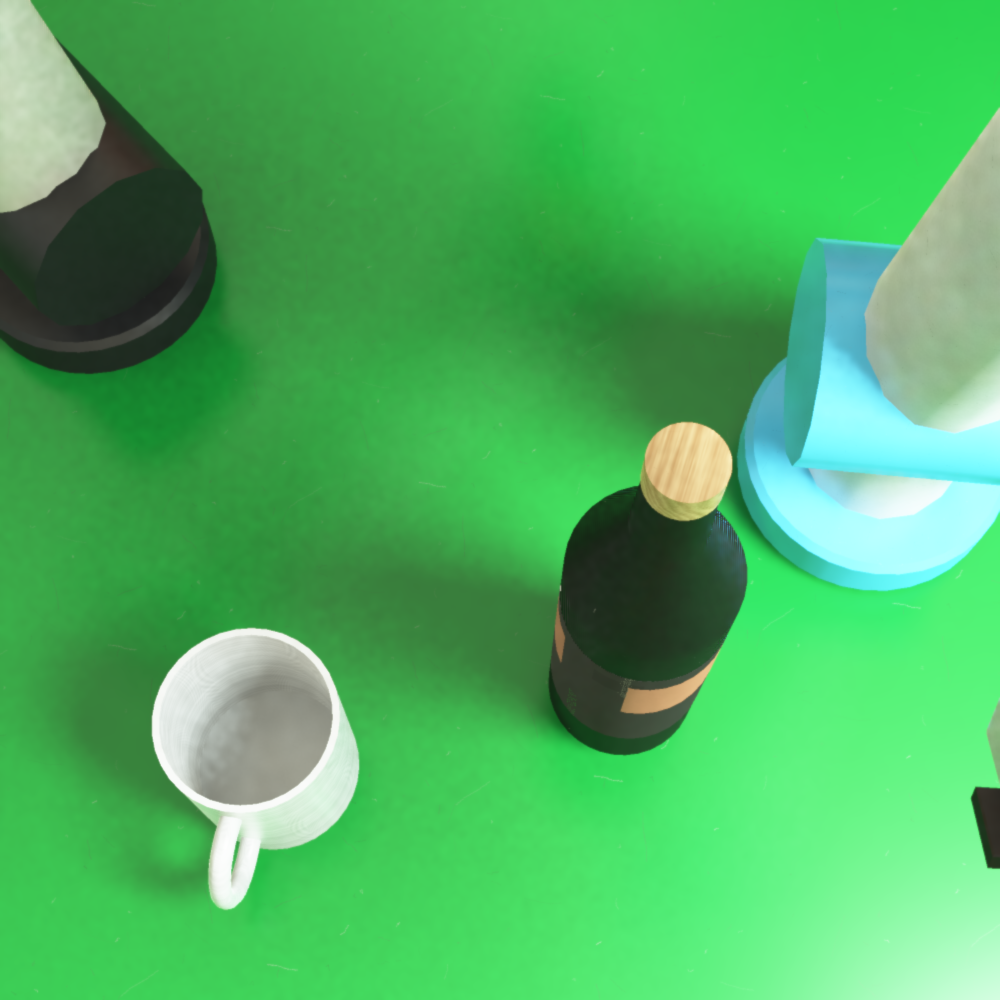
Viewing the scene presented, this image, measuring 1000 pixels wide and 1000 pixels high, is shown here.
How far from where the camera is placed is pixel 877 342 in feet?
2.148

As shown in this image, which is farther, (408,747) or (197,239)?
(197,239)

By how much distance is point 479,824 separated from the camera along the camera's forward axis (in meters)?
0.779

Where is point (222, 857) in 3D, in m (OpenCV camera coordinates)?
(-0.123, 0.159, 0.682)

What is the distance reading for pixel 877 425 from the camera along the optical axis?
0.686m

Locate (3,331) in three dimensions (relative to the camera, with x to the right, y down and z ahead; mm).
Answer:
(-274, -93, 847)

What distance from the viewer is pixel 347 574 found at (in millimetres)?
828

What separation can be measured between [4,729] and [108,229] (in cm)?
26.3

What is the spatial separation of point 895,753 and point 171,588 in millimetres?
391

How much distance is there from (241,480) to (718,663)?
27.8 cm

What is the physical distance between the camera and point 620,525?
591 millimetres

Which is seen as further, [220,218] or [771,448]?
[220,218]

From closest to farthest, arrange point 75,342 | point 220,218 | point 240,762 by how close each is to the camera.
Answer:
point 240,762 → point 75,342 → point 220,218

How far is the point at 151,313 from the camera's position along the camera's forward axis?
0.845m

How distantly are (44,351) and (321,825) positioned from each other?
304mm

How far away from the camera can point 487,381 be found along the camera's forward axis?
2.854ft

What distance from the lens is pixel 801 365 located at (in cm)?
73.2

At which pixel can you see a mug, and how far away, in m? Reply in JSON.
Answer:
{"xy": [255, 747], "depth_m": 0.789}
